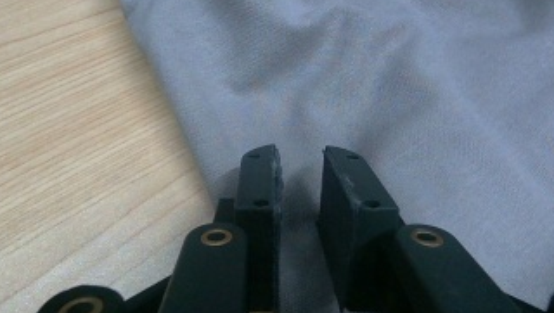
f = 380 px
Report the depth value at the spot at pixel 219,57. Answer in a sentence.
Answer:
The range from the camera to the spot at pixel 219,57 is 13.0 centimetres.
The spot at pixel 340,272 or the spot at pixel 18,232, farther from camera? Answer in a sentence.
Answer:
Of the spot at pixel 340,272 and the spot at pixel 18,232, the one with the larger depth is the spot at pixel 18,232.
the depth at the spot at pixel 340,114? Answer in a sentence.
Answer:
The photo places the spot at pixel 340,114 at a depth of 11.7 centimetres.
